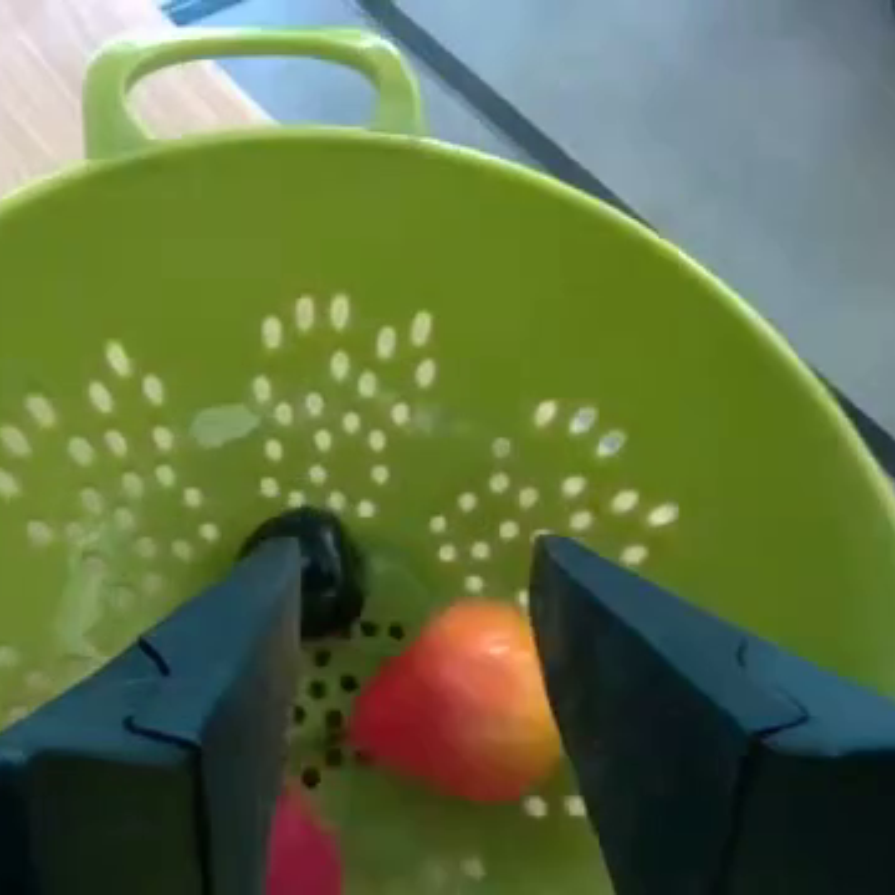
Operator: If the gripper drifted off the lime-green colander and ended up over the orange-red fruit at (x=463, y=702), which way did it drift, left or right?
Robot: right
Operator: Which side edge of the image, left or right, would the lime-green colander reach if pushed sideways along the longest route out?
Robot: right
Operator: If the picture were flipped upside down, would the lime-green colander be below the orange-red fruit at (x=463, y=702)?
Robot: yes
